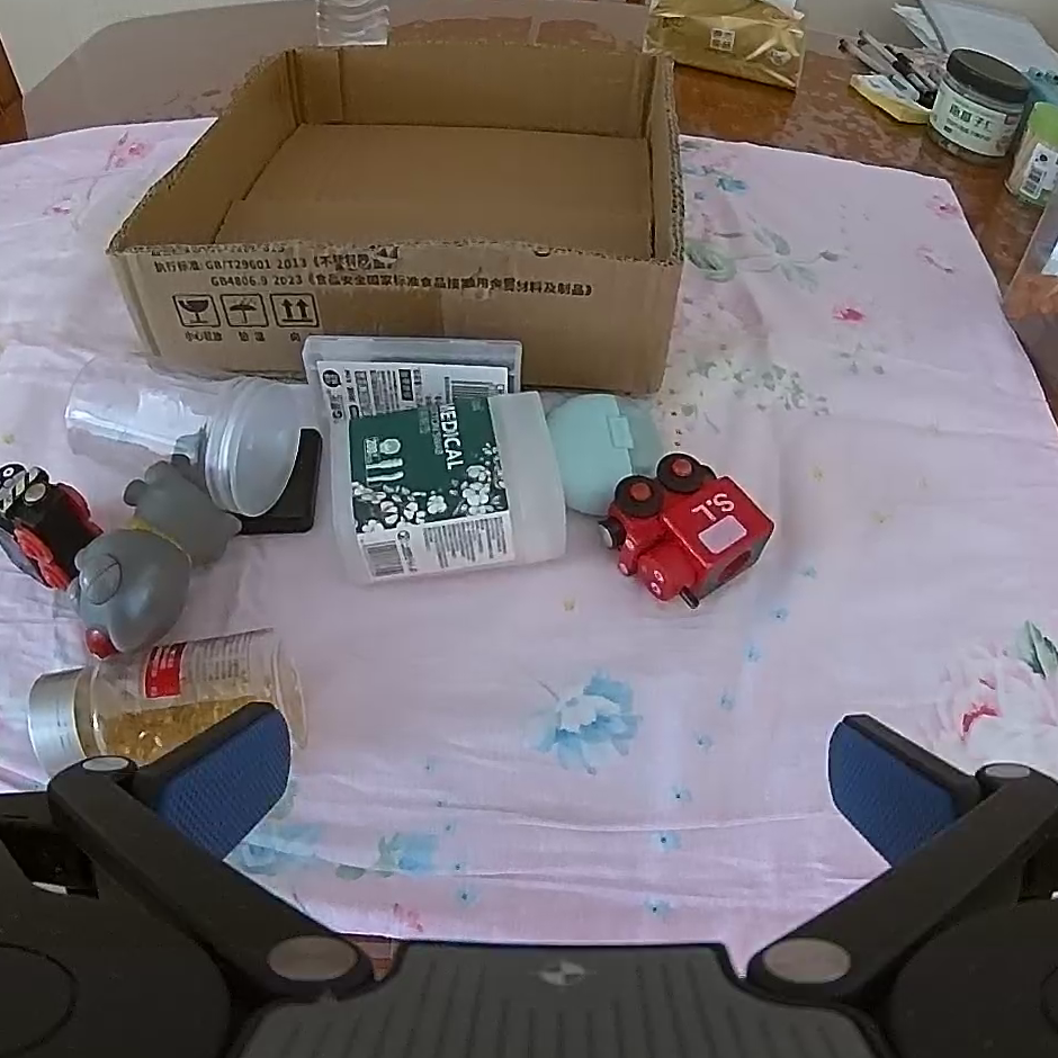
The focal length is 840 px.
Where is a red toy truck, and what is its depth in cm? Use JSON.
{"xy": [687, 529], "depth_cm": 31.2}
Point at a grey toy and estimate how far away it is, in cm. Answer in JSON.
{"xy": [129, 591], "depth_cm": 25.9}
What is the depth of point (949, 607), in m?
0.328
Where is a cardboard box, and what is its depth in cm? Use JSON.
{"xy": [374, 189], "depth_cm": 46.4}
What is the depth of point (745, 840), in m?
0.268
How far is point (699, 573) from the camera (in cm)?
30.9
